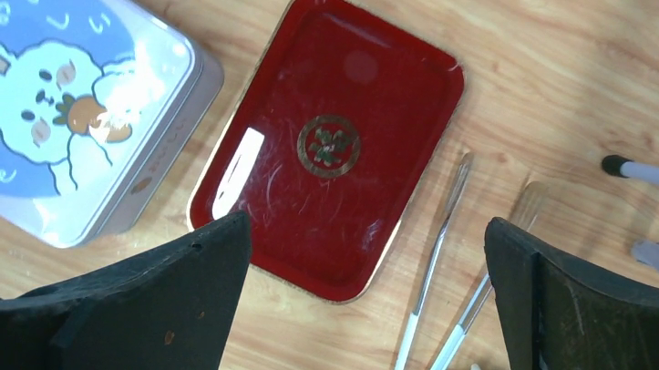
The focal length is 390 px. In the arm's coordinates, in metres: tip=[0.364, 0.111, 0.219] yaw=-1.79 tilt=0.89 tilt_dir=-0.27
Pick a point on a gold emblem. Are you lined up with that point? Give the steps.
Gold emblem: pixel (328, 138)
Going straight down, the gripper lands at: (363, 196)
Error right in the picture ≈ -0.030 m
Error up in the picture ≈ 0.052 m
Picture right, in the arm's axes = (cos(yaw), sin(yaw)) = (cos(-1.79), sin(-1.79)) = (-0.217, -0.976)
Picture up, in the arm's axes = (-sin(yaw), cos(yaw)) = (0.976, -0.217)
Move = error right × picture right + error up × picture up = -0.030 × (-0.217, -0.976) + 0.052 × (0.976, -0.217) = (0.057, 0.018) m
New position = tip + move = (0.364, 0.111) + (0.057, 0.018) = (0.421, 0.129) m
Length of the move = √(0.057² + 0.018²) = 0.060 m
Lined up (within 0.02 m)? 0.060 ≥ 0.02, so no
